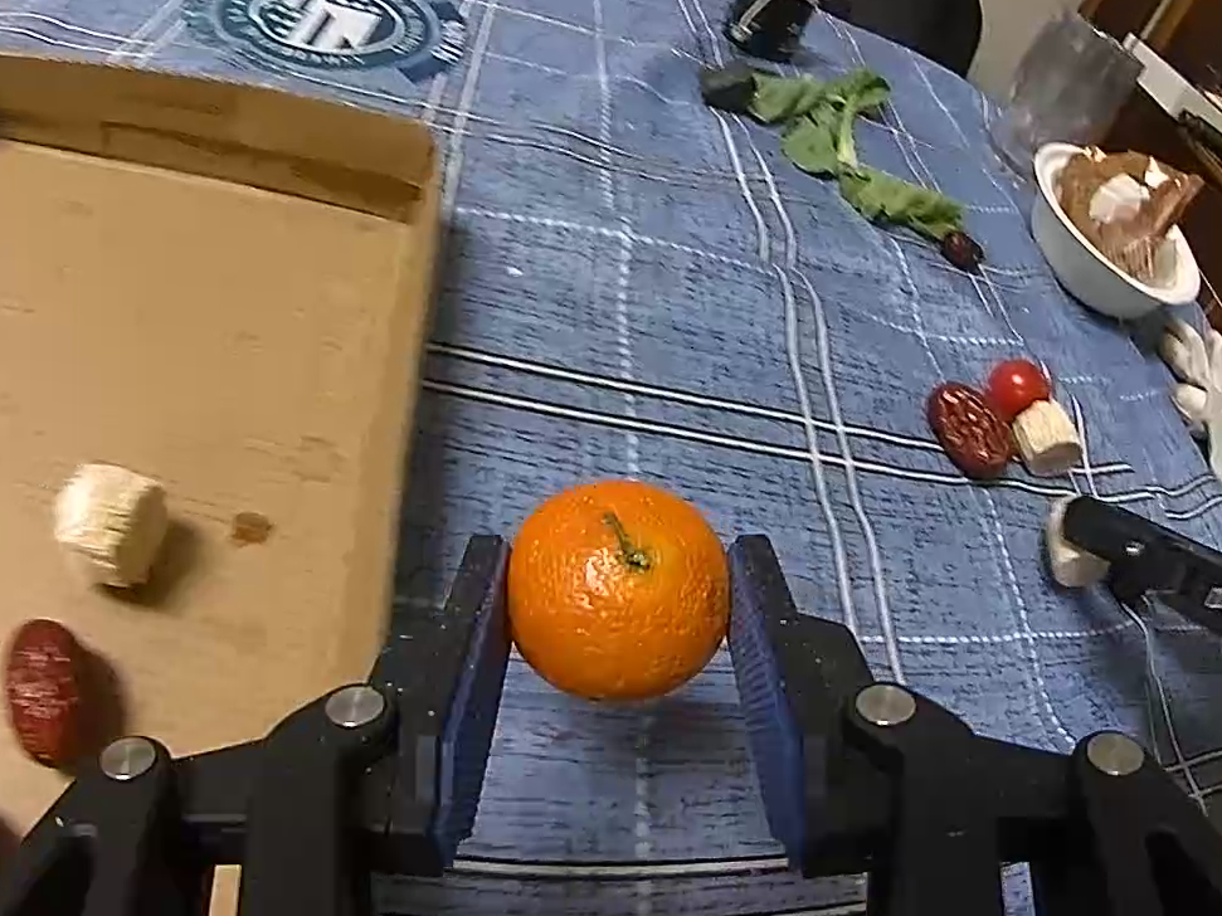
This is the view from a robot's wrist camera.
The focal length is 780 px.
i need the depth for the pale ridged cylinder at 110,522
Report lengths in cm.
Around 13.7cm.
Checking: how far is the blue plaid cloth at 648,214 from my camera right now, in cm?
Around 33.6cm.
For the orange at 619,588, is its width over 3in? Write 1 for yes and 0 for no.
0
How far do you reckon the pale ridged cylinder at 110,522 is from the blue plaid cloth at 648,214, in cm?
Around 25.3cm.
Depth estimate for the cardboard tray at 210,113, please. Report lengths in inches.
Around 9.4in.
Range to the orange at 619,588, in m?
Around 0.104m.
